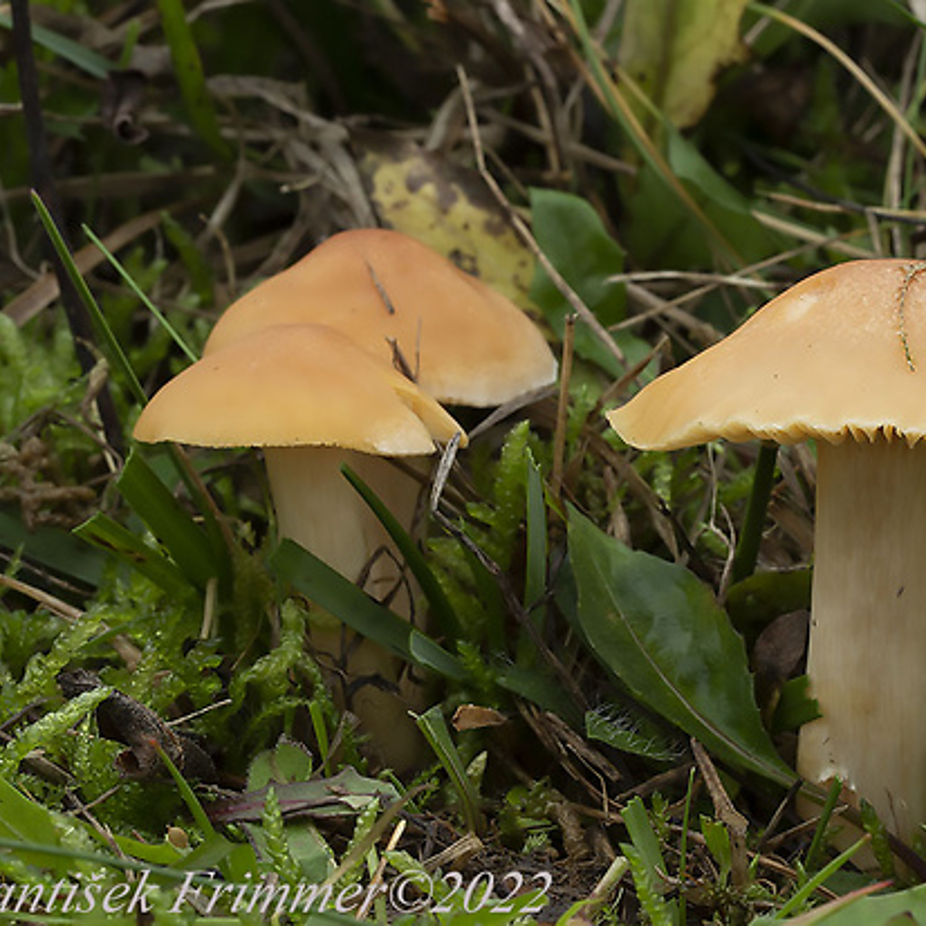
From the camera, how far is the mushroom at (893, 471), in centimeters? 20.1
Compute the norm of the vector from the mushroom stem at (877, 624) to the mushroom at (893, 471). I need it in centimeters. 1.7
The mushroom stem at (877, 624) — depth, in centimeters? 20.5
